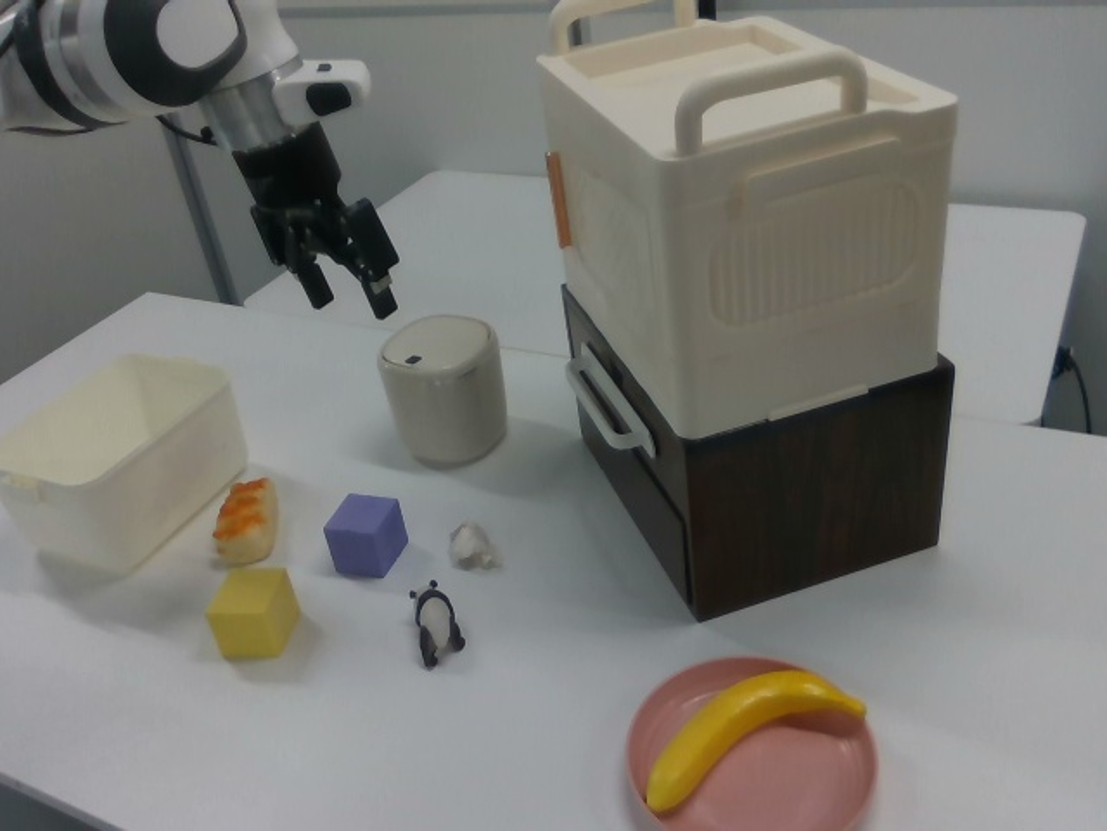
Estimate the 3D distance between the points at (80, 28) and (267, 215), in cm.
25.1
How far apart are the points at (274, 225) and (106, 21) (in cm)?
26.2
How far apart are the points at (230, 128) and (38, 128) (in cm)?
13.4
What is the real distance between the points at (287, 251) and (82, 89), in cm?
23.4
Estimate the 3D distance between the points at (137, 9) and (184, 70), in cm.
4.5
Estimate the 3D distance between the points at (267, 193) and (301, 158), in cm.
4.0
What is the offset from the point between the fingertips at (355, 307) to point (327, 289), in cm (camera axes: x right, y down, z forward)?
-3.1, -1.9, 2.7
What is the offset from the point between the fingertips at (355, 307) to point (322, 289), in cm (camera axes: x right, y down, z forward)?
-3.4, -1.8, 2.3
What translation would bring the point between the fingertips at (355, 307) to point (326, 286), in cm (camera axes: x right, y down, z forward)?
-3.2, -2.2, 2.6
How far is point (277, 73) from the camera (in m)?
0.79
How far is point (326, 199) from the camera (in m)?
0.85
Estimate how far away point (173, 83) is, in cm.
71.0
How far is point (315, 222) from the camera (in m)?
0.87
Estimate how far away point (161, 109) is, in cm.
72.5
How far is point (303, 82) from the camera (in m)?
0.80
